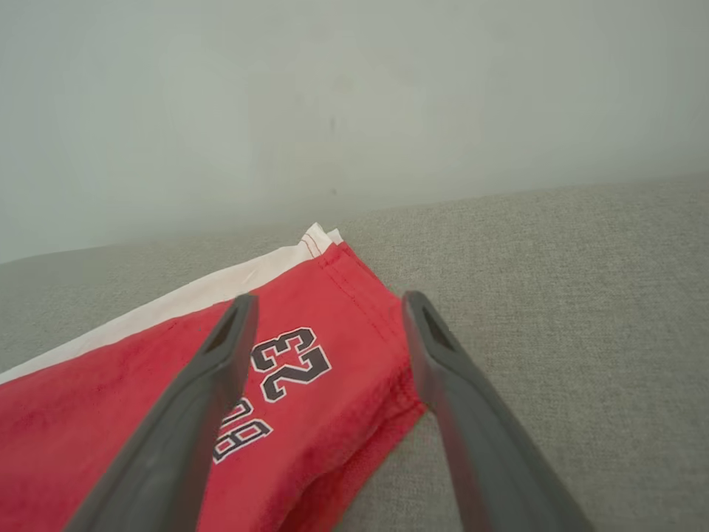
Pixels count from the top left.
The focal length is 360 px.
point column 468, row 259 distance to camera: 19 cm
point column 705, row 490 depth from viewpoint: 11 cm
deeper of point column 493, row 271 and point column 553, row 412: point column 493, row 271
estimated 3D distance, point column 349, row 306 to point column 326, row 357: 3 cm
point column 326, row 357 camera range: 16 cm
